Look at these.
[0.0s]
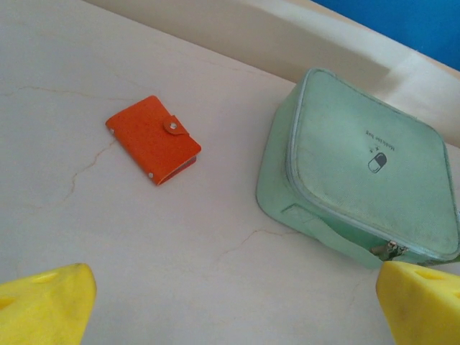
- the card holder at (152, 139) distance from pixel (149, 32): 210 mm
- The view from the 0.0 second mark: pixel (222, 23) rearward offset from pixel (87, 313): 371 mm
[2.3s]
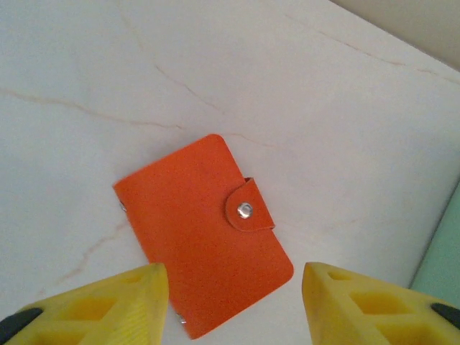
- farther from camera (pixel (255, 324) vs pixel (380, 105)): Pixel (380, 105)
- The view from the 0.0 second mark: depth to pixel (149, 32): 446 mm
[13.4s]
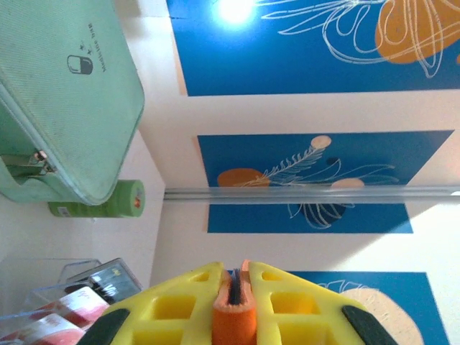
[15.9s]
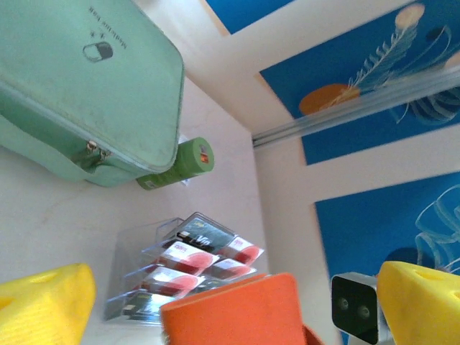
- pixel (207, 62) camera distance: 607 mm
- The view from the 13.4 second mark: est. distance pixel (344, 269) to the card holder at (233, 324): 844 mm
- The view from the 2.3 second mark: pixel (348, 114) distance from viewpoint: 213 mm
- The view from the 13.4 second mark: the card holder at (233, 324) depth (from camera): 53 mm
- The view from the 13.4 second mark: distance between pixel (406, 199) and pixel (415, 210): 40 mm
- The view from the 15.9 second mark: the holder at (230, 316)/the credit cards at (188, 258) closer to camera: The holder
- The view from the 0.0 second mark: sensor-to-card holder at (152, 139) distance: 348 mm
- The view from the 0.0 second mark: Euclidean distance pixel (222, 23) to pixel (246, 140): 206 mm
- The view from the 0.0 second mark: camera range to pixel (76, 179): 313 mm
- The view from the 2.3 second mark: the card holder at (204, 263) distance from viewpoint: 164 mm
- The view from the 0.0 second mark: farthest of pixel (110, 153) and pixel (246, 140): Pixel (246, 140)
